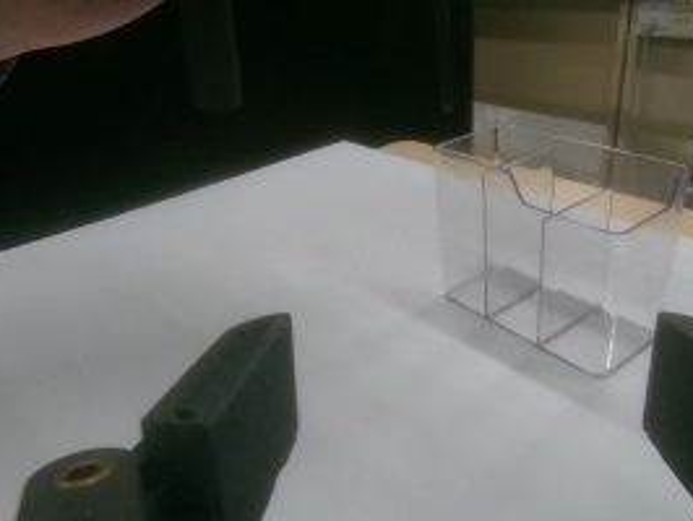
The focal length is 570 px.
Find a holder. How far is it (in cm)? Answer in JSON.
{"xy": [527, 220], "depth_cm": 28.8}
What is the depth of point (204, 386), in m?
0.075
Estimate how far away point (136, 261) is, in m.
0.443
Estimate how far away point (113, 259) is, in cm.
44.8
